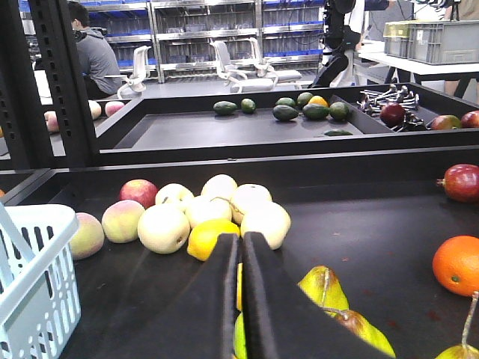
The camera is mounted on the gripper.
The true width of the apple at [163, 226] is 8 cm.
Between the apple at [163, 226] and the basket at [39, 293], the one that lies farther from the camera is the apple.
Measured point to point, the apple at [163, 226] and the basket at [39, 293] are 24 cm apart.
